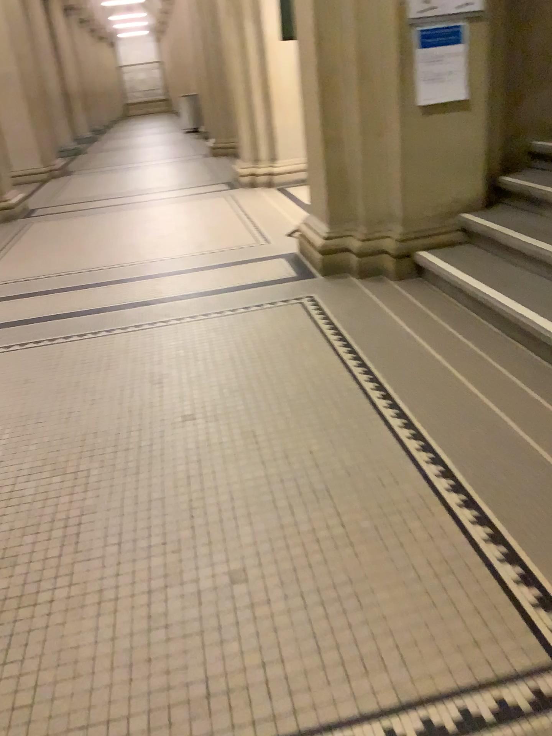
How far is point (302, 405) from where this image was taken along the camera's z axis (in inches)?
97.6

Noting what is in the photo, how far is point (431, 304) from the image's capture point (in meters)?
3.35

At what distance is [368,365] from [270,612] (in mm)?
1437

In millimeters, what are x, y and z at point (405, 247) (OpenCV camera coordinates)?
(812, -700, 3779)

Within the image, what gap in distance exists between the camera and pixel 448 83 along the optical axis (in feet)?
11.0

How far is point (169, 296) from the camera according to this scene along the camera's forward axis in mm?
4027

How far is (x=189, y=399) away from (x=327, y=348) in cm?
75

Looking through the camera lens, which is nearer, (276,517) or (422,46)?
(276,517)

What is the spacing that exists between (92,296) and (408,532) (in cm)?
311

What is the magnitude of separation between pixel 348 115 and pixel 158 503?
271 centimetres

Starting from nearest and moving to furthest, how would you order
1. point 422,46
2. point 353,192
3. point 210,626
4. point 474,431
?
1. point 210,626
2. point 474,431
3. point 422,46
4. point 353,192

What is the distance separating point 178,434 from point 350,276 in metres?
1.94

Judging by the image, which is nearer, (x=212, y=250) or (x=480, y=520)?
(x=480, y=520)

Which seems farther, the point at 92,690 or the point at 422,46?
the point at 422,46

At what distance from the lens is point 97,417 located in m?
2.57

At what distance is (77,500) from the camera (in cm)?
204

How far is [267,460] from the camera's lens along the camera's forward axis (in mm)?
2150

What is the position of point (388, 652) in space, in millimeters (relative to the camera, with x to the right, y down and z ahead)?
(257, 664, 1381)

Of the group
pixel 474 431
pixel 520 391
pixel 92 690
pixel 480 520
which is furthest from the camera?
pixel 520 391

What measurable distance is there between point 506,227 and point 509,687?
2662 mm

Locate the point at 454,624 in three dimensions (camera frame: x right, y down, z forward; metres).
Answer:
(0.42, 0.62, 1.44)

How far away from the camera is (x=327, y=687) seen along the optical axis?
1316 mm

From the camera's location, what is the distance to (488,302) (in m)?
2.94
